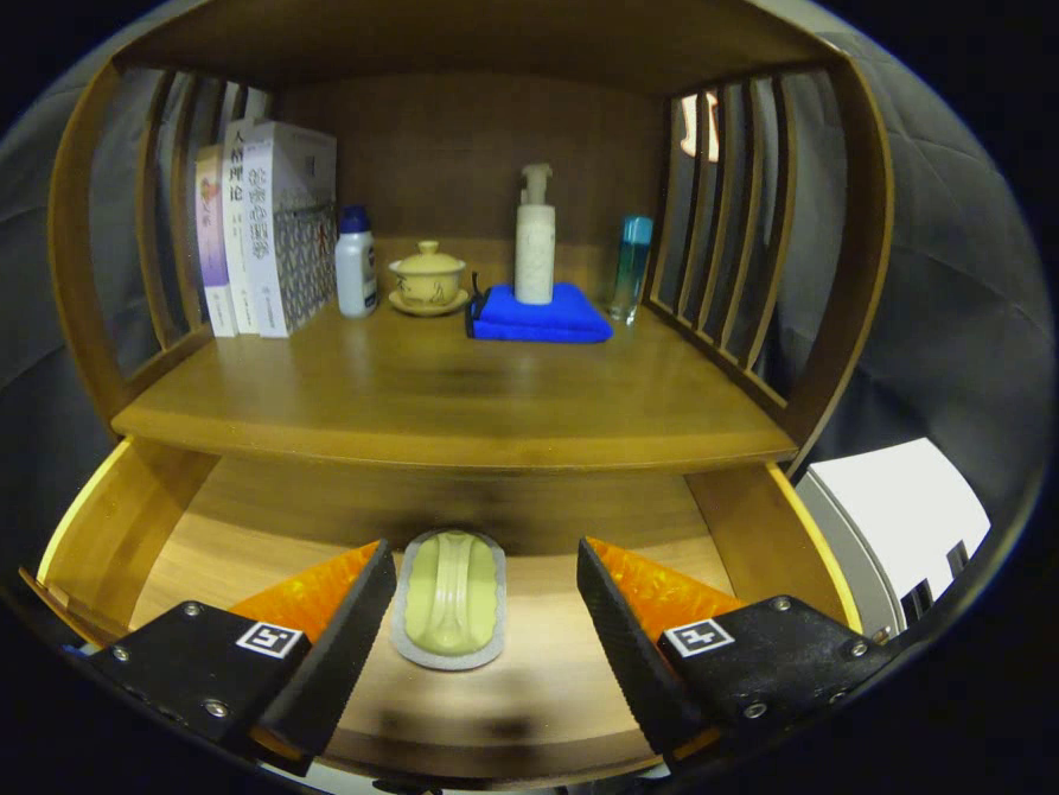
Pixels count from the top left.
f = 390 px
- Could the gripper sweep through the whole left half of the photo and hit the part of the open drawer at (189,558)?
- yes
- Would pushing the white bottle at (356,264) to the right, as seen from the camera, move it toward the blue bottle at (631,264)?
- yes
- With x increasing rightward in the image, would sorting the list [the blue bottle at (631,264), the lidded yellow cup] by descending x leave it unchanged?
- yes
